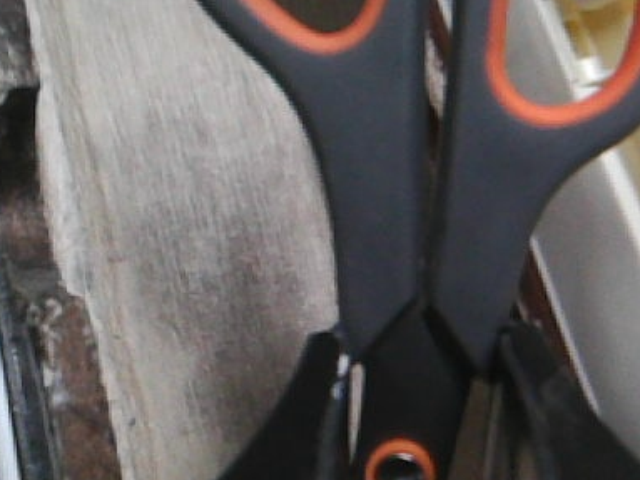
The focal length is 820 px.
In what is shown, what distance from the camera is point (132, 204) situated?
228 millimetres

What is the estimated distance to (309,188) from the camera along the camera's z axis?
25.3 cm

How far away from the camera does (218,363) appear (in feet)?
0.736

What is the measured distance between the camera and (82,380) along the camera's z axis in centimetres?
14.4

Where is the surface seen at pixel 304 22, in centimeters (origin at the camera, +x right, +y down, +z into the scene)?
(-0.5, -7.3, 27.4)

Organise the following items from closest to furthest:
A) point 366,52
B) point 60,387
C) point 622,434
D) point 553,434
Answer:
point 553,434
point 366,52
point 60,387
point 622,434

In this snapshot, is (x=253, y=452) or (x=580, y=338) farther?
(x=580, y=338)

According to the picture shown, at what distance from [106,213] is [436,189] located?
124 millimetres

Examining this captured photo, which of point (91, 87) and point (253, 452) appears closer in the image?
point (253, 452)

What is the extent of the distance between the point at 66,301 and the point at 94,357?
0.42 inches

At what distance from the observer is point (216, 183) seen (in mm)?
241

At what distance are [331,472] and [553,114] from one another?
0.060 metres

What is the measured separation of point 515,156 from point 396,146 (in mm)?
18

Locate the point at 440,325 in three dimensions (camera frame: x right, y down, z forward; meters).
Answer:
(0.019, 0.013, 0.127)

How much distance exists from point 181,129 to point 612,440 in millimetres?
181

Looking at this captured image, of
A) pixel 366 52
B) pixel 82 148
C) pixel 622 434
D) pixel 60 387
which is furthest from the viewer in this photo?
pixel 82 148

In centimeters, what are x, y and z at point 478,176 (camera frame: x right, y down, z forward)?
(2.4, -1.0, 12.3)

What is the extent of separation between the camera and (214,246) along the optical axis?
234 millimetres

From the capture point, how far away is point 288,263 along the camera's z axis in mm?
242

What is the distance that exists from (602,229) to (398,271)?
0.061 m

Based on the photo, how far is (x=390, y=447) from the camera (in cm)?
12.5

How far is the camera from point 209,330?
22.6 cm
